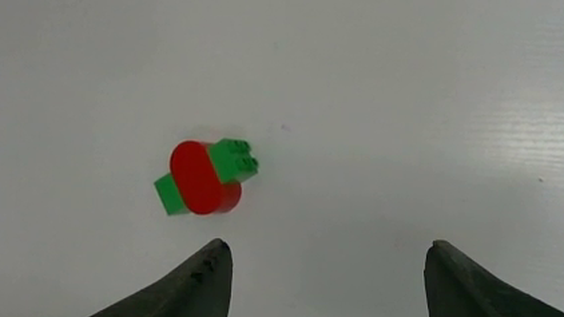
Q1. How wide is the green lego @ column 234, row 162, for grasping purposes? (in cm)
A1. About 3.3 cm across.

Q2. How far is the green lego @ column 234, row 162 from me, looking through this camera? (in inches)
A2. 16.3 in, roughly.

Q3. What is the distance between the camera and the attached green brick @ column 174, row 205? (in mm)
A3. I'd say 431 mm.

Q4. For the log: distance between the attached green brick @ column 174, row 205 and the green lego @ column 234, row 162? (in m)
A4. Best guess: 0.065 m.

